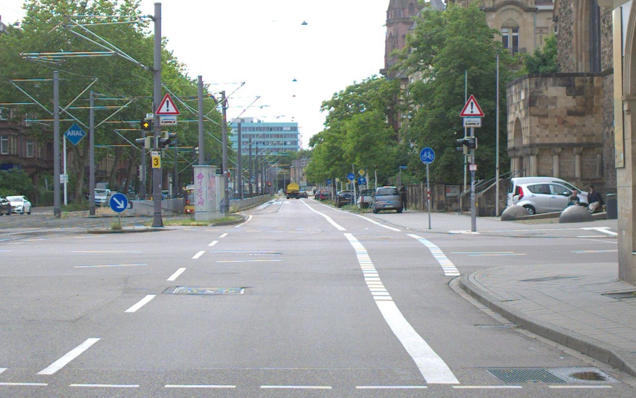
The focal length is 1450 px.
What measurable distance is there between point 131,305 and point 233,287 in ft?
12.4

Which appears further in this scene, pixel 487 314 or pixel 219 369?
pixel 487 314

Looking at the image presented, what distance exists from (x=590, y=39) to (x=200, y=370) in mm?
67889

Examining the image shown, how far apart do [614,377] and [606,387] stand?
0.41m

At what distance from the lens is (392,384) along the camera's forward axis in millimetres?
11111

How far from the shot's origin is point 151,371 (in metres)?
11.8

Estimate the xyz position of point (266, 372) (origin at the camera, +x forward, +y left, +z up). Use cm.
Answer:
(1173, 41, -139)

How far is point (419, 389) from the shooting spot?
10.8m

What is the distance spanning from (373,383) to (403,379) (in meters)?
0.41

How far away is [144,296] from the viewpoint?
19975mm

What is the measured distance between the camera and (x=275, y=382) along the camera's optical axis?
36.7ft

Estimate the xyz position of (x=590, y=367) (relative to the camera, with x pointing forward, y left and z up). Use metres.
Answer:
(12.18, -2.29, -1.40)

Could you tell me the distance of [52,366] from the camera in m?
12.0

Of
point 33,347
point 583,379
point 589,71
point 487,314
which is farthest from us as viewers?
point 589,71

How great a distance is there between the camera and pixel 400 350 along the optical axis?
13534 millimetres

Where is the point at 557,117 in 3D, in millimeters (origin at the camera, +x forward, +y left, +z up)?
(70477, -11652, 3958)

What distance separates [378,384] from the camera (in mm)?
11084

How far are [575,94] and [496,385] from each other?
60.8 meters

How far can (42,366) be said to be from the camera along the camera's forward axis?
11985 millimetres

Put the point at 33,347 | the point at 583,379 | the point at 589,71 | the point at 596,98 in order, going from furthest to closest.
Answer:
1. the point at 589,71
2. the point at 596,98
3. the point at 33,347
4. the point at 583,379

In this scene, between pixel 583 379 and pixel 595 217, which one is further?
pixel 595 217

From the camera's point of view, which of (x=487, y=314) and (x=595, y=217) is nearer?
(x=487, y=314)

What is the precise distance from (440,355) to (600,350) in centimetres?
143
